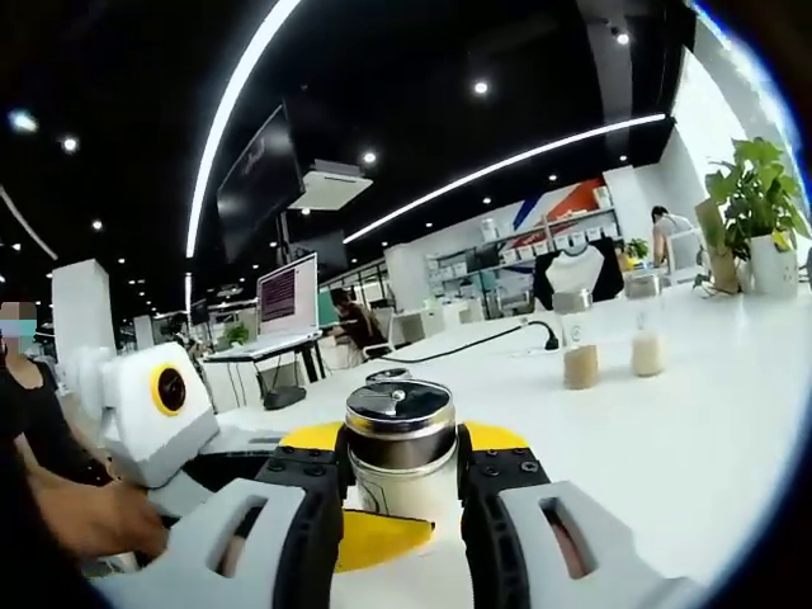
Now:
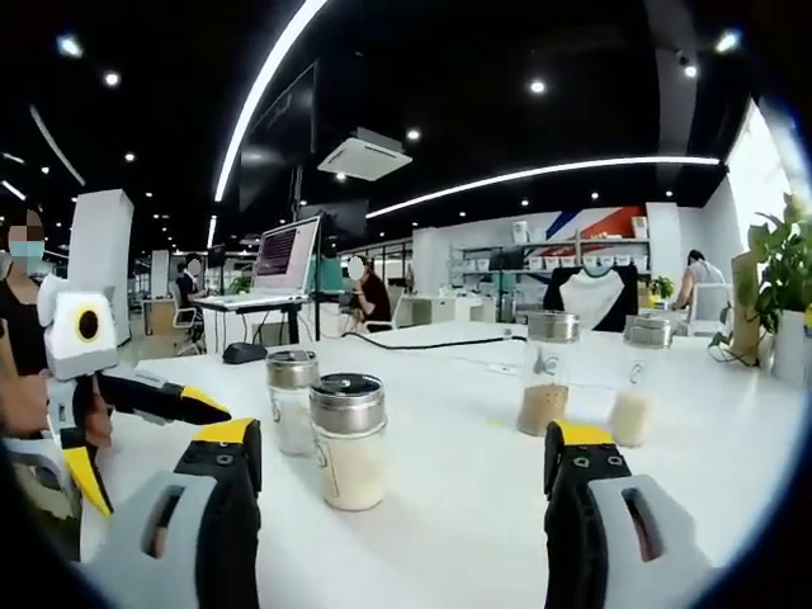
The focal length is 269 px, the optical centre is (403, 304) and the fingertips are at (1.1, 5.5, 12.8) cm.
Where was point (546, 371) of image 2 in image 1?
[573, 338]
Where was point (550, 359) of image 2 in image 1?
[574, 328]
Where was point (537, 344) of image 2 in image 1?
[563, 318]
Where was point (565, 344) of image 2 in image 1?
[584, 312]
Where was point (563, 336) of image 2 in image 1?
[582, 306]
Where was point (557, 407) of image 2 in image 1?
[592, 363]
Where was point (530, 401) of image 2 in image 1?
[571, 363]
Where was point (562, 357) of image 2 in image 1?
[583, 324]
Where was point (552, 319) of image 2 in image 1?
[570, 294]
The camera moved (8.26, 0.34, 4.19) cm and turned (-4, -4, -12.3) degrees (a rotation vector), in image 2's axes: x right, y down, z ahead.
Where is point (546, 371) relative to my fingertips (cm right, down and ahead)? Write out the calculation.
Match in image 1: (573, 338)
Lens distortion: too large to triangulate
Estimated depth ≈ 21.7 cm
Right of the camera ≈ 13.1 cm
Down from the camera ≈ 6.1 cm
From the fingertips = (right, down, depth) - fingertips = (13.1, 6.1, 21.7) - (1.1, 5.5, 12.8) = (12.0, 0.6, 8.9) cm
If I closed now, would that point be between the fingertips? no
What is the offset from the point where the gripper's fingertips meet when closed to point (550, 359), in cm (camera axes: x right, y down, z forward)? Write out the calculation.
Match in image 1: (574, 328)
Lens distortion: too large to triangulate
Estimated depth ≈ 21.4 cm
Right of the camera ≈ 13.3 cm
Down from the camera ≈ 5.0 cm
From the fingertips = (right, down, depth) - fingertips = (13.3, 5.0, 21.4) - (1.1, 5.5, 12.8) = (12.2, -0.5, 8.6) cm
If I closed now, would that point be between the fingertips? no
